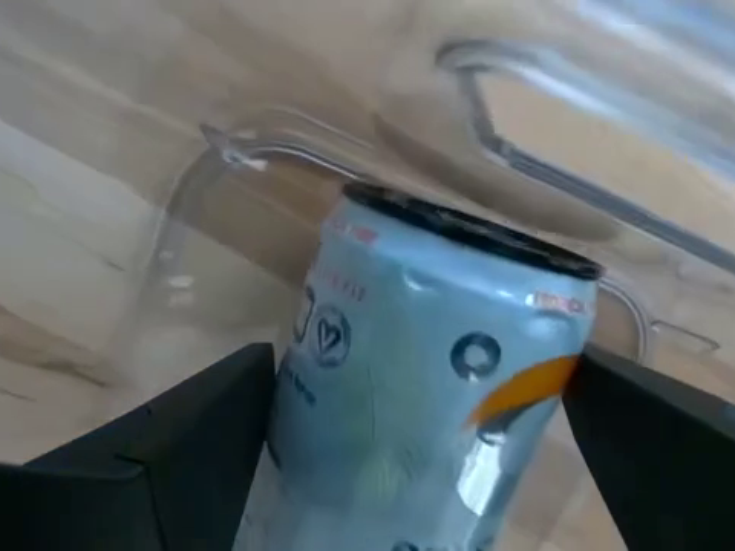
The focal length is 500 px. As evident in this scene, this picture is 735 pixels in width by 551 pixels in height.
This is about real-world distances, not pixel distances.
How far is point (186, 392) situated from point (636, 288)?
0.130 meters

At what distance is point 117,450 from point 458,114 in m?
0.108

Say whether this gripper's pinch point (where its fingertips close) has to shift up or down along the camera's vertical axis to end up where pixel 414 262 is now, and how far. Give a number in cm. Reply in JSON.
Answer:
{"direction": "up", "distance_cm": 2.1}

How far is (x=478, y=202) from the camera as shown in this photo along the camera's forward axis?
136mm

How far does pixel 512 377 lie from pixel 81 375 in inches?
4.62

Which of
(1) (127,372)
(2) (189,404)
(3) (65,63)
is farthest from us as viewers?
(1) (127,372)

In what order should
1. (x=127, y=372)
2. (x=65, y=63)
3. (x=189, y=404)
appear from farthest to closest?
(x=127, y=372) → (x=65, y=63) → (x=189, y=404)

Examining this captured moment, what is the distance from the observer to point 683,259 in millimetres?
146

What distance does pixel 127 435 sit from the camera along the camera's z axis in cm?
6.5

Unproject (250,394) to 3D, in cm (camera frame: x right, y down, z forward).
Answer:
(-2.1, 2.1, 9.0)

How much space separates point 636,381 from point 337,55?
9.8 cm

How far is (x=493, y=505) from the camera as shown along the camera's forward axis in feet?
0.298

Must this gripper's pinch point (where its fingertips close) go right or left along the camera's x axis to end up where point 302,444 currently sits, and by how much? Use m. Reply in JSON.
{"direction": "left", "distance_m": 0.024}

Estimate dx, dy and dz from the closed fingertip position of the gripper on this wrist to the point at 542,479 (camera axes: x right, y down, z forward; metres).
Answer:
(0.045, 0.049, 0.053)

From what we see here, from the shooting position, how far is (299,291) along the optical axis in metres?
0.137

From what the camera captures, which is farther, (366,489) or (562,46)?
(562,46)

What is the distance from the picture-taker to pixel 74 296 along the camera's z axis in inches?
5.21

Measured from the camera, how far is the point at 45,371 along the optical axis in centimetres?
13.7

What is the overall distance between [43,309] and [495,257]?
0.119m

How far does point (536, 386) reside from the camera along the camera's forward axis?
87mm

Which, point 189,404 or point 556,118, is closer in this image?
point 189,404

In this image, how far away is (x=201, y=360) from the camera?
140 millimetres

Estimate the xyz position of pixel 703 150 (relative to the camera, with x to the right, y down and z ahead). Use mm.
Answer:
(95, -35, 138)

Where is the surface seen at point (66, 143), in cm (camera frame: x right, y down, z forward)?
(-7.4, -3.3, 12.3)

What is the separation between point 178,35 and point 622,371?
0.121 metres

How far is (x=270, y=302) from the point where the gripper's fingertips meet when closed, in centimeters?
5.0

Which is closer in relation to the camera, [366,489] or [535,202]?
[366,489]
